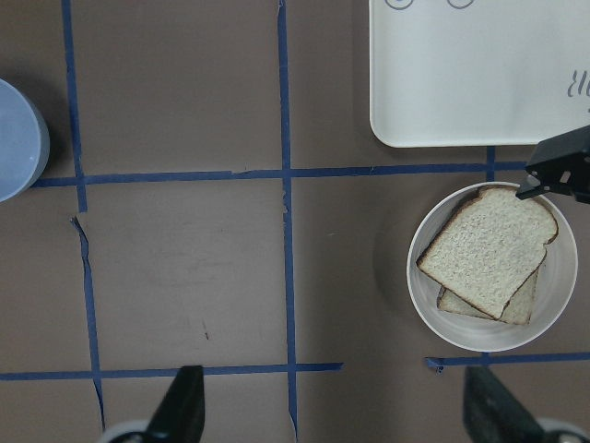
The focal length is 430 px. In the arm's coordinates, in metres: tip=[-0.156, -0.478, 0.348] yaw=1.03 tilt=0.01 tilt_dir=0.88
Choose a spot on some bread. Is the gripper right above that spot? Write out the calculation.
Bread: at (482, 256)
Spot straight below the gripper: (304, 238)
Error right in the image ≈ 0.204 m
Error up in the image ≈ -0.017 m
Image right, in the arm's axes = (cos(yaw), sin(yaw)) = (cos(1.03), sin(1.03)) = (0.515, 0.857)
Image up, in the arm's axes = (-sin(yaw), cos(yaw)) = (-0.857, 0.515)
Move = error right × image right + error up × image up = 0.204 × (0.515, 0.857) + (-0.017) × (-0.857, 0.515) = (0.120, 0.166) m
New position = tip + move = (-0.156, -0.478) + (0.120, 0.166) = (-0.036, -0.312) m
Length of the move = √(0.120² + 0.166²) = 0.205 m
Lined up (within 0.02 m)? 0.205 ≥ 0.02, so no
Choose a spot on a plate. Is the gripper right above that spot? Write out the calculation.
Plate: at (467, 332)
Spot straight below the gripper: (304, 238)
Error right in the image ≈ 0.199 m
Error up in the image ≈ -0.115 m
Image right, in the arm's axes = (cos(yaw), sin(yaw)) = (cos(1.03), sin(1.03)) = (0.515, 0.857)
Image up, in the arm's axes = (-sin(yaw), cos(yaw)) = (-0.857, 0.515)
Move = error right × image right + error up × image up = 0.199 × (0.515, 0.857) + (-0.115) × (-0.857, 0.515) = (0.201, 0.111) m
New position = tip + move = (-0.156, -0.478) + (0.201, 0.111) = (0.045, -0.367) m
Length of the move = √(0.201² + 0.111²) = 0.230 m
Lined up (within 0.02 m)? 0.230 ≥ 0.02, so no
